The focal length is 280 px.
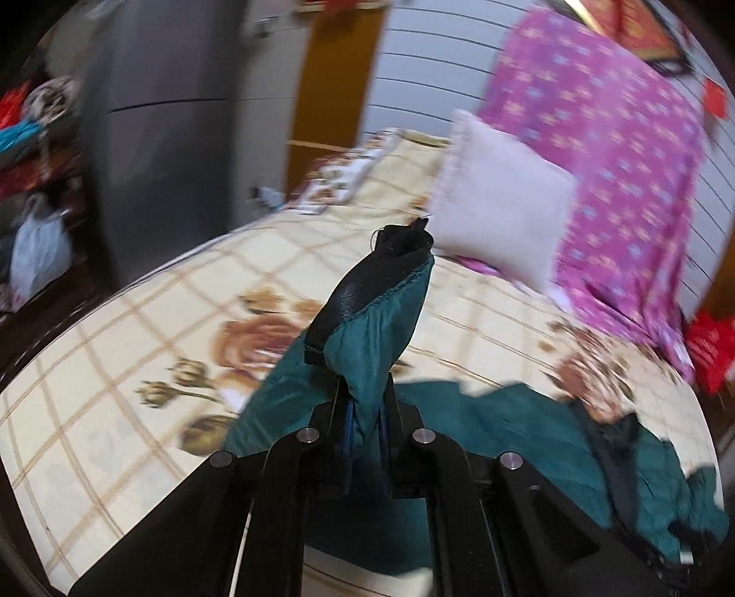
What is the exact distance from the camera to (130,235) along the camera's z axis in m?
0.725

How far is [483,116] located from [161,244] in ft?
4.046

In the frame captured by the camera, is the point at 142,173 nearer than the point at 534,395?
No

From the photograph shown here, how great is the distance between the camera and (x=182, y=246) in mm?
1036

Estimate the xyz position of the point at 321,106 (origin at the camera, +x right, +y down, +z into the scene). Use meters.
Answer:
(-0.191, -0.825, 0.932)

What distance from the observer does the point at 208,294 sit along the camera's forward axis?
1.208 ft

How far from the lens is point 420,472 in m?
0.066

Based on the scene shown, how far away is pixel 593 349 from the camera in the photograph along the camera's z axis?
46.2cm

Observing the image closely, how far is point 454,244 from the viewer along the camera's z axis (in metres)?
0.653

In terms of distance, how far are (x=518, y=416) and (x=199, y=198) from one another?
128.0 centimetres

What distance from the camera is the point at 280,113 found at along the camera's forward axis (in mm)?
1022

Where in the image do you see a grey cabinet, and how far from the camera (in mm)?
(174, 137), 690 mm

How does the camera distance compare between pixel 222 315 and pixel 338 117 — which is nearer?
pixel 222 315

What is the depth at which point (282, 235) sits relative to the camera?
19.45 inches

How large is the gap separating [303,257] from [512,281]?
0.534 m

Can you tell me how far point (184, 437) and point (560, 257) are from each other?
1.016m

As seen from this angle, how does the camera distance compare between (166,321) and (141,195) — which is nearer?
(166,321)

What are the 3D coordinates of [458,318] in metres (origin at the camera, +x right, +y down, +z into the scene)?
(0.148, 0.016, 0.445)
